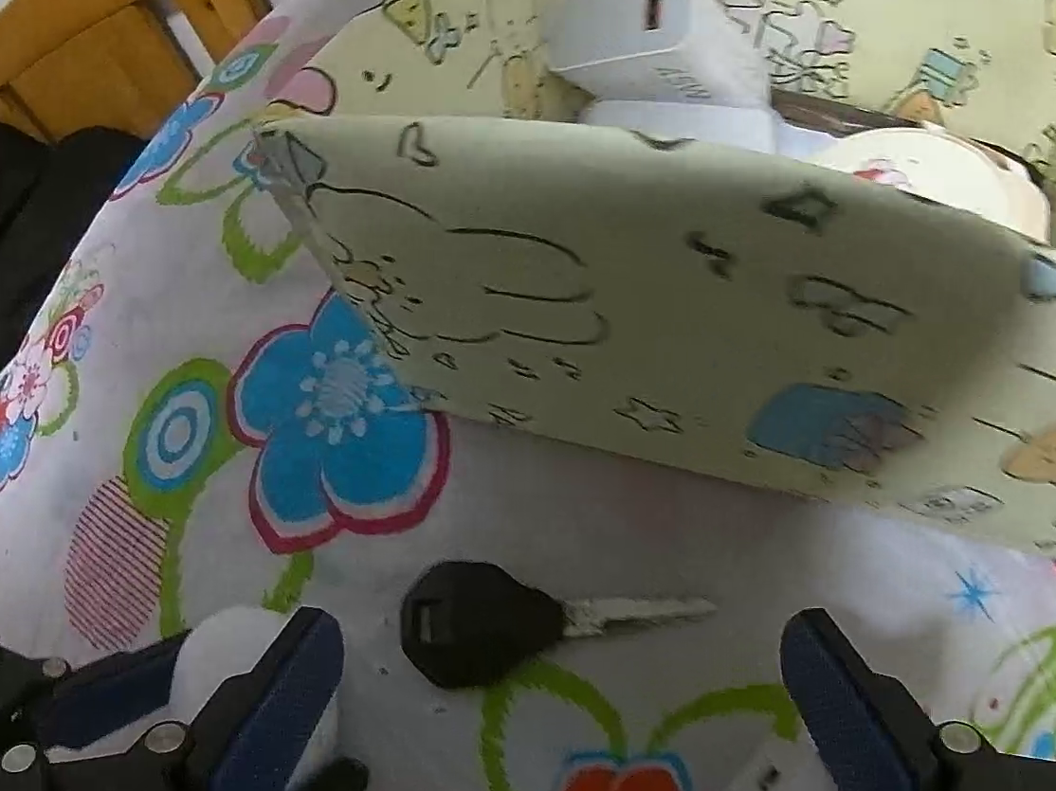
If the arm adds an item to the right end of the row formed by the white charger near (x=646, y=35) and the black key near (x=472, y=625), which one does it go next to, the white charger or the black key near (x=472, y=625)? the white charger
Which is horizontally closer to the image's left edge, the black key near (x=472, y=625) or the white charger? the black key
